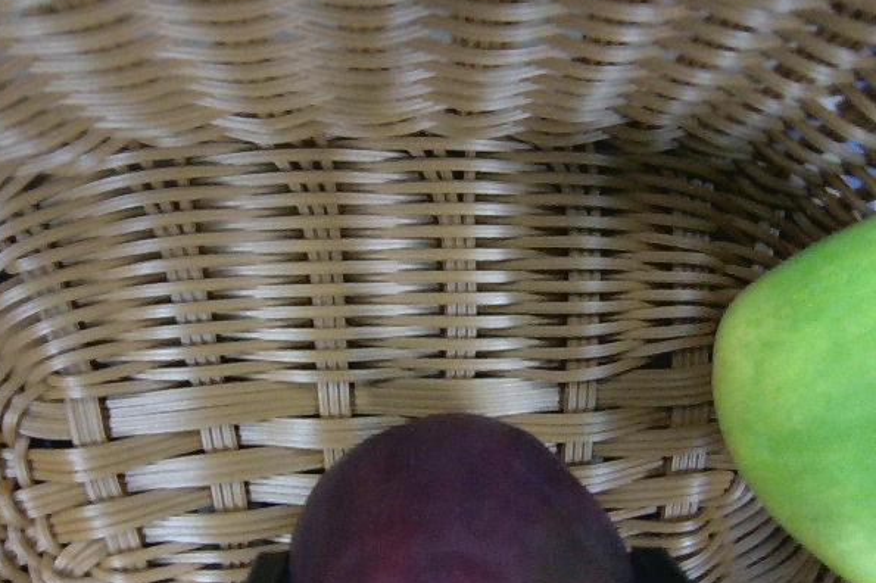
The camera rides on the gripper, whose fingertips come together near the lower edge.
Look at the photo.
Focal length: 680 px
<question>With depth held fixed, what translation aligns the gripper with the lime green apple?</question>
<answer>Just 0.067 metres to the right and 0.058 metres up.</answer>
